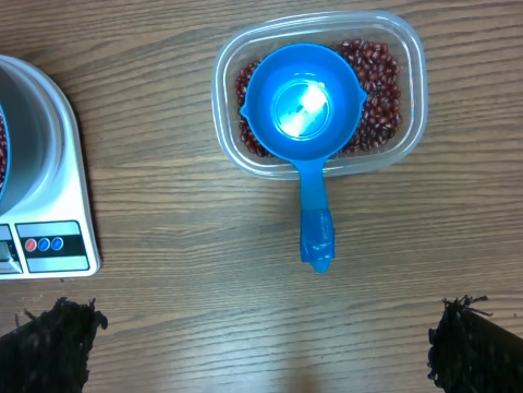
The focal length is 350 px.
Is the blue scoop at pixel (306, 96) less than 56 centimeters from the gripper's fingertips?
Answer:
Yes
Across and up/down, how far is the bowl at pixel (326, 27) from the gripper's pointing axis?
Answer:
4.2 centimeters to the right, 7.5 centimeters up
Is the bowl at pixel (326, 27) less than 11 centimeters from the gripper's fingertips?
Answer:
No
